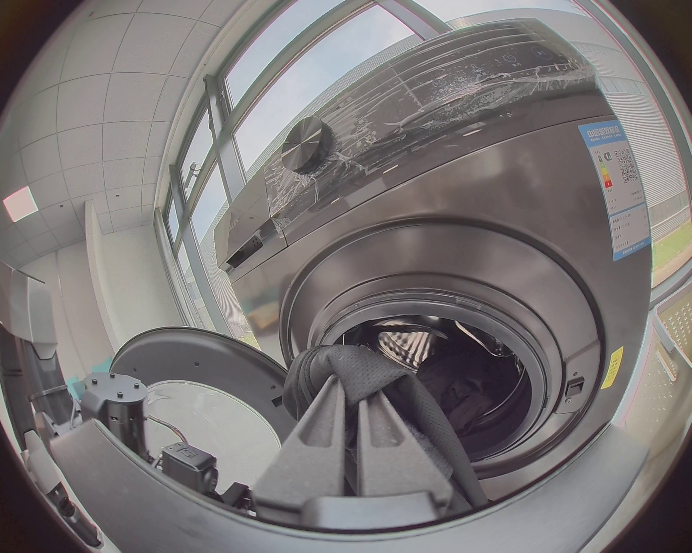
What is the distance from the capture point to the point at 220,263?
0.312 meters

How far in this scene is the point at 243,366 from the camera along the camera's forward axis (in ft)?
0.814

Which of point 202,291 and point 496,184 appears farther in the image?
point 202,291

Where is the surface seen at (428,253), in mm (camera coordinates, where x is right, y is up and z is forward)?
(71, 20, 155)

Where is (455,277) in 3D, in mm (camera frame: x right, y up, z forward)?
(94, -1, 149)

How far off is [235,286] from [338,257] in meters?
0.240

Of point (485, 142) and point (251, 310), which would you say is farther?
point (251, 310)

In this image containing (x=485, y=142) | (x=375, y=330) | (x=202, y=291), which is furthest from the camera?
(x=202, y=291)

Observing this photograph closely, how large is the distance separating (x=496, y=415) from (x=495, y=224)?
312 millimetres

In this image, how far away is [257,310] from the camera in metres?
0.306

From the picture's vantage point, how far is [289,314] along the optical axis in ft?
0.904

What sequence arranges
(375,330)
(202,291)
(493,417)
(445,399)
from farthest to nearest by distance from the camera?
(202,291) → (375,330) → (445,399) → (493,417)

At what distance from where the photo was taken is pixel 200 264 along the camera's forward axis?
201.6cm

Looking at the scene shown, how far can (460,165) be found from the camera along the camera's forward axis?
4.44 inches

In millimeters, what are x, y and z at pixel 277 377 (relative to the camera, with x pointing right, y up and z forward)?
(-114, -166, 273)

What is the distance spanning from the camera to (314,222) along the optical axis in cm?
19.0

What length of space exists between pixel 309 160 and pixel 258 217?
0.110 metres

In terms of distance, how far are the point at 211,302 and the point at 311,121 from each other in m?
2.550

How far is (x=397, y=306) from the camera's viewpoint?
0.178 m

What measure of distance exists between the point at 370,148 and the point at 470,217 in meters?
0.096

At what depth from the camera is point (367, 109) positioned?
127mm

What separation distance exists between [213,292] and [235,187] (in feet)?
4.988

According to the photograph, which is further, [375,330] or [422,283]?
[375,330]
